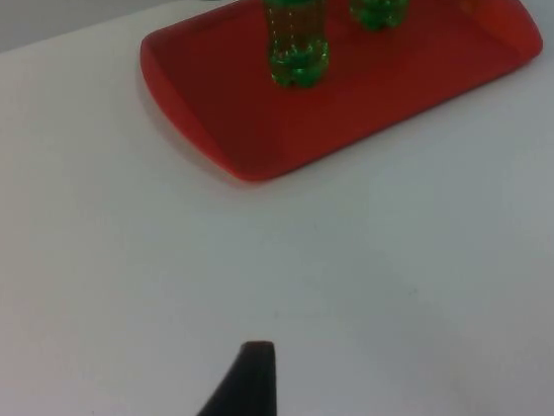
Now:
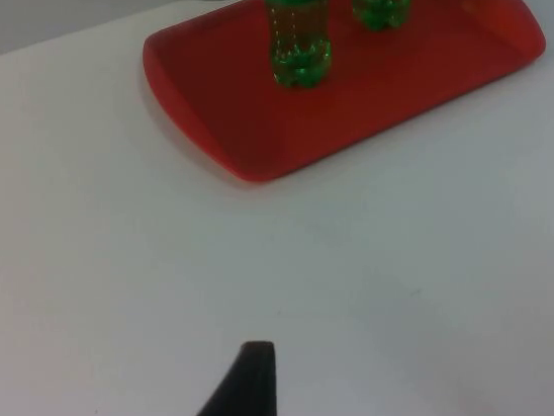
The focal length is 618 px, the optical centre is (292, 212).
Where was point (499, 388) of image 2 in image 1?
[498, 388]
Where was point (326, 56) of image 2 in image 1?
[323, 56]
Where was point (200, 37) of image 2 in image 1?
[197, 38]
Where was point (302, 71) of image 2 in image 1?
[300, 71]
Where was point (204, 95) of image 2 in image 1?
[202, 95]
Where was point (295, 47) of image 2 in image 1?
[293, 46]
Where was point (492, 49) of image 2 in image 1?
[490, 49]
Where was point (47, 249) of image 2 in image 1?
[43, 250]
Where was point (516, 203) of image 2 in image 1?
[514, 203]
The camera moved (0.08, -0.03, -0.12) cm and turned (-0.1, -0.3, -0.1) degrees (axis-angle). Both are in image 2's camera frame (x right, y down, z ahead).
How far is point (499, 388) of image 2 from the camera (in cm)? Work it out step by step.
In image 1: (498, 388)
Lens distortion: small
With the camera's turn undone = (498, 388) rotated by (0.1, 0.3, 0.1) degrees = (501, 388)
Disparity in x = 501 − 499 = 2 px, too small to triangulate
Estimated depth ≈ 41.1 cm
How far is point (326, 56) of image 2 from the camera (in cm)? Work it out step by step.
In image 1: (323, 56)
Lens distortion: small
With the camera's turn undone = (323, 56) rotated by (0.1, 0.3, 0.1) degrees = (327, 55)
Disparity in x = 327 − 326 = 1 px, too small to triangulate
Estimated depth ≈ 60.6 cm
